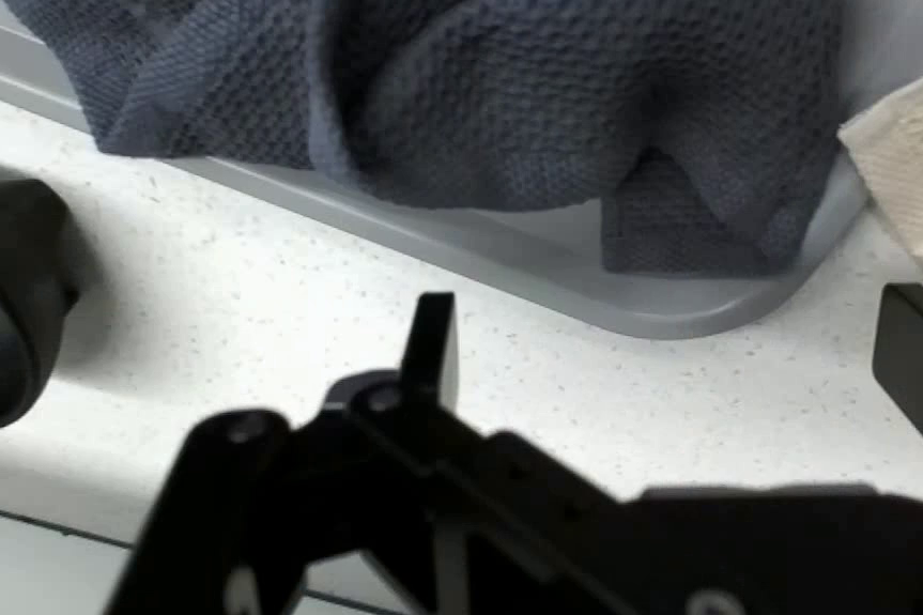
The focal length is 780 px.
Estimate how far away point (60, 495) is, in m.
0.46
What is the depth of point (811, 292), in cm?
30.0
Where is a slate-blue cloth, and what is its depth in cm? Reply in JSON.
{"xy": [549, 48], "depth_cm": 20.0}
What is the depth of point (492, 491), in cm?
8.8
